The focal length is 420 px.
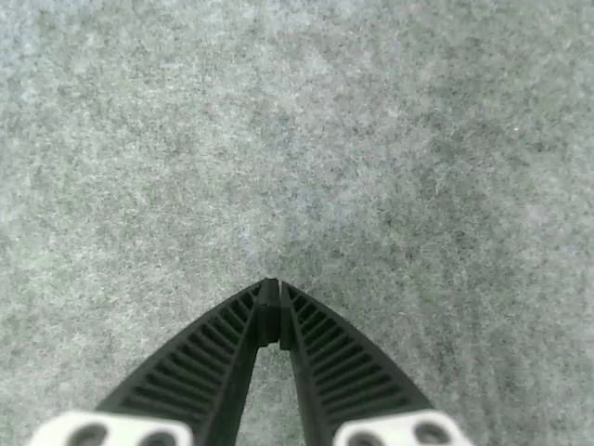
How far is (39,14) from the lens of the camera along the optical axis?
0.487 feet

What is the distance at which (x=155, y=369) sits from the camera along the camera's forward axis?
8.8 centimetres

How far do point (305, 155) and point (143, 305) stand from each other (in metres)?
0.071

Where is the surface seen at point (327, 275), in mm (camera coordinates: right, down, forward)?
(7, 16, 132)

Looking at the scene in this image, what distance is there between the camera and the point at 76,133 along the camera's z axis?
0.143 metres

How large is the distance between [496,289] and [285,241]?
0.067m

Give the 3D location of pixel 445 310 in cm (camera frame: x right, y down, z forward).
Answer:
(4.3, 2.7, 12.9)

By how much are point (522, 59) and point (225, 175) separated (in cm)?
10.4

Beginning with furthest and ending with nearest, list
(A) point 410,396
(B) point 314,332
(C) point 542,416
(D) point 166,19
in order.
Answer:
(D) point 166,19, (C) point 542,416, (B) point 314,332, (A) point 410,396

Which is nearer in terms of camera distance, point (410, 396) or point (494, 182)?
point (410, 396)

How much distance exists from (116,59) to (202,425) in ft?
0.411

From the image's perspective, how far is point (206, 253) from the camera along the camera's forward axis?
0.443 feet

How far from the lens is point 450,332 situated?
0.422 feet

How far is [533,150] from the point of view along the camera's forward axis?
134 millimetres

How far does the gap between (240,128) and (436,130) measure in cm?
6.4

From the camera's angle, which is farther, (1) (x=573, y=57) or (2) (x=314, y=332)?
(1) (x=573, y=57)

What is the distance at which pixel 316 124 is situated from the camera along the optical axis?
0.138 metres

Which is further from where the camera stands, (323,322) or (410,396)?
(323,322)

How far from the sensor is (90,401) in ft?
0.431

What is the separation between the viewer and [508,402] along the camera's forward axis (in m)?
0.126

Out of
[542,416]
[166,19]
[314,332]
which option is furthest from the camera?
[166,19]

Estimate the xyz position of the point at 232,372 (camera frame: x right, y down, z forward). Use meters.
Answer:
(-0.016, 0.032, 0.090)

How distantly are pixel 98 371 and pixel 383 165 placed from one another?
11.1 cm
